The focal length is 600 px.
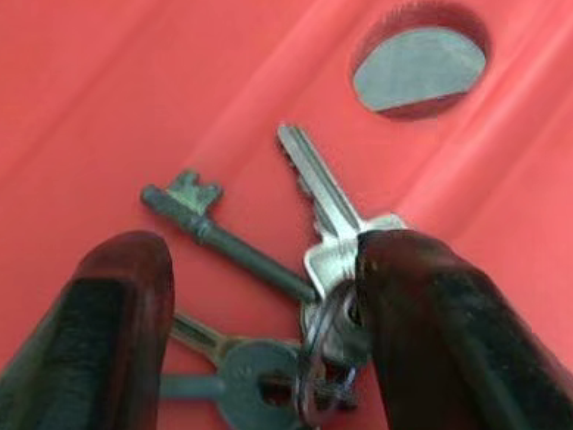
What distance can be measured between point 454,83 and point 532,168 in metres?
0.026

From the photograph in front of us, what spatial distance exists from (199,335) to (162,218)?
0.027 m

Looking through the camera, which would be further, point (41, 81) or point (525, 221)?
point (41, 81)

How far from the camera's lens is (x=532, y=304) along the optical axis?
10.4 centimetres

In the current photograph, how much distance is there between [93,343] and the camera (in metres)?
0.062

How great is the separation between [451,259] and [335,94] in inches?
2.02

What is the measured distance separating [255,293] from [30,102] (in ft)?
0.267

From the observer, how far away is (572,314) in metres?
0.102

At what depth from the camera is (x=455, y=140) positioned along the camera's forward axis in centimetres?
11.8

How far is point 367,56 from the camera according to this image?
0.131 m

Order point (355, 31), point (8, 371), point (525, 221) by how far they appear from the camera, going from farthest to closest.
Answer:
point (355, 31)
point (525, 221)
point (8, 371)

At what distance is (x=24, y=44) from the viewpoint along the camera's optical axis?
0.157 metres

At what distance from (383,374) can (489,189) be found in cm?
4.0

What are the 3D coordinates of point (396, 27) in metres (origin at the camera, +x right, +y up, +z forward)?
(0.024, 0.041, 0.132)

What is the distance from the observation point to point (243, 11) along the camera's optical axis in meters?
0.142

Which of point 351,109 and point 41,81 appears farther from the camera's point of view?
point 41,81

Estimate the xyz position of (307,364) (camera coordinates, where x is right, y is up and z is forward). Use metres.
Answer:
(0.003, -0.026, 0.102)

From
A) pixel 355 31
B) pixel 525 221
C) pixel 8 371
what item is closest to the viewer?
pixel 8 371

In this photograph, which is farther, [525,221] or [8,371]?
[525,221]

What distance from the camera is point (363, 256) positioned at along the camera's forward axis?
111mm

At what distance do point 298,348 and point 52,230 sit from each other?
0.214ft

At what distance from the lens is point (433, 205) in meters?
0.115

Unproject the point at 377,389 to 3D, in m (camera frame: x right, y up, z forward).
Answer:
(0.016, -0.030, 0.104)
